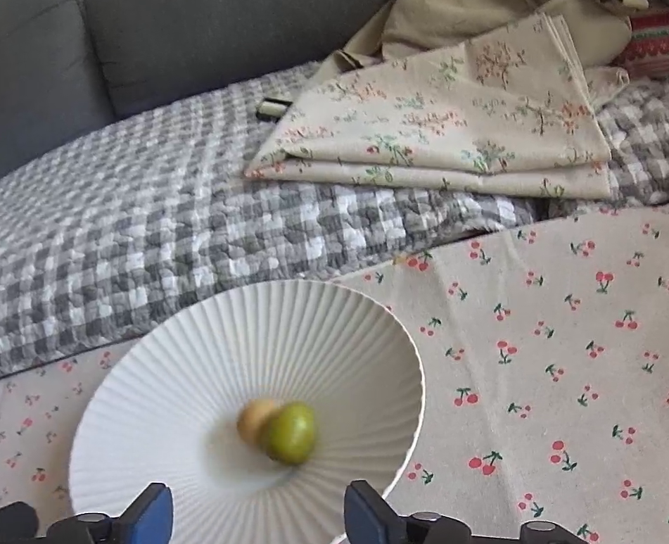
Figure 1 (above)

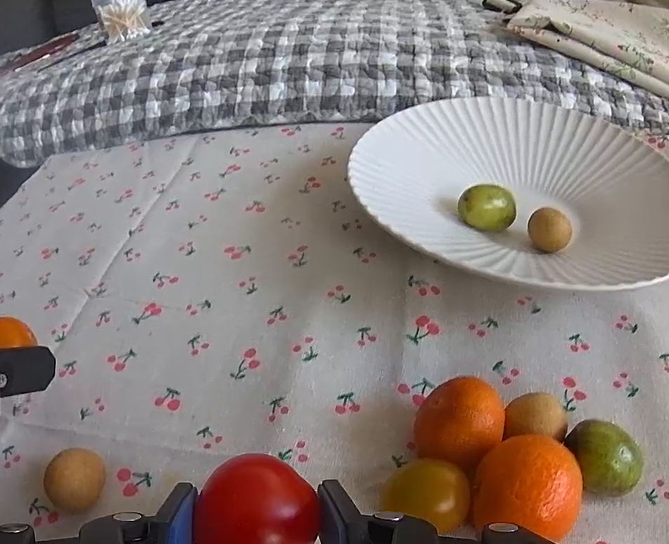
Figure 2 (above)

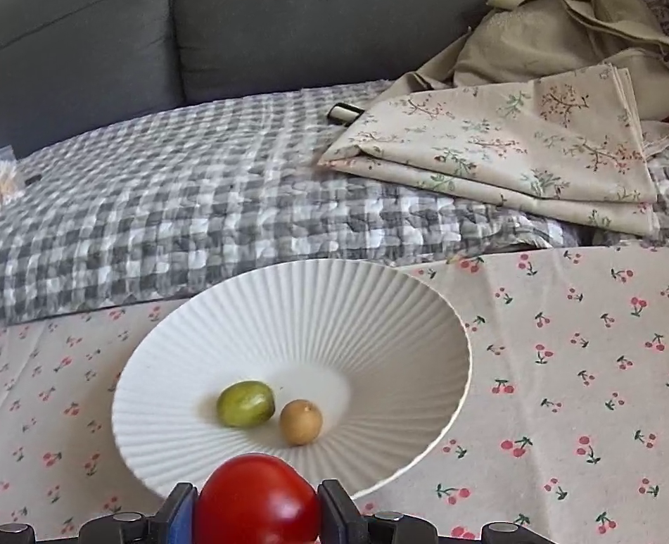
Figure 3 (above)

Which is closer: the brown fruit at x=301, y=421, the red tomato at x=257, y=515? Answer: the red tomato
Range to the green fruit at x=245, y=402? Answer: around 29.4 cm
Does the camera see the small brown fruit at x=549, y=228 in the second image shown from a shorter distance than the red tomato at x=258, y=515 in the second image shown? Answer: no
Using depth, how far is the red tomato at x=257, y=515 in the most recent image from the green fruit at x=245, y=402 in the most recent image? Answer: around 18.6 cm
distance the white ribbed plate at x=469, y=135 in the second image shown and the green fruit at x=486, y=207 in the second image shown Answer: around 8.9 cm
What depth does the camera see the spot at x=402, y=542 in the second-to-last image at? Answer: around 8.1 cm
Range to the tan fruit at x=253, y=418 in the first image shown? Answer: around 28.9 cm
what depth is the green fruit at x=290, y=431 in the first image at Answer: around 27.5 cm
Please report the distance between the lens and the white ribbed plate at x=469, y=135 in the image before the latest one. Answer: around 34.9 cm
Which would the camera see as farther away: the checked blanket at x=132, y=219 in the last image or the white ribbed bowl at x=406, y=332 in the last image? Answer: the checked blanket
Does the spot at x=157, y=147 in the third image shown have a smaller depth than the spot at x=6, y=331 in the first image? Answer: no
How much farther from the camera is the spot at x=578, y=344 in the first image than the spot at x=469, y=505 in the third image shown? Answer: 5.0 cm
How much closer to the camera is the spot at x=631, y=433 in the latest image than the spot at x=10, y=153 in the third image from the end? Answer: 57.1 cm
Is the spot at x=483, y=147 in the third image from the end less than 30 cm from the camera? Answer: no
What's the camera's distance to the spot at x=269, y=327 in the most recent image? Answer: around 36.1 cm
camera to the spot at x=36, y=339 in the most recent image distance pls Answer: around 43.8 cm
